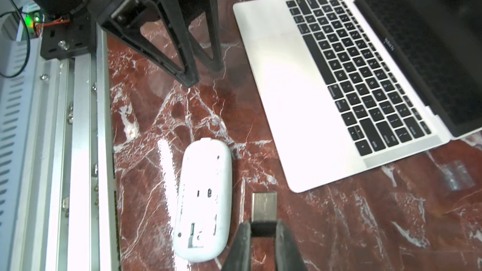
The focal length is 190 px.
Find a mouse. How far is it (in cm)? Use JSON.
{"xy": [205, 189], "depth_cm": 19.6}
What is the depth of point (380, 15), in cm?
29.5
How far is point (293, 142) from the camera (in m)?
0.23
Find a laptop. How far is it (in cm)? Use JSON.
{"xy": [393, 62], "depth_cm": 28.5}
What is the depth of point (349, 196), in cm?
21.8
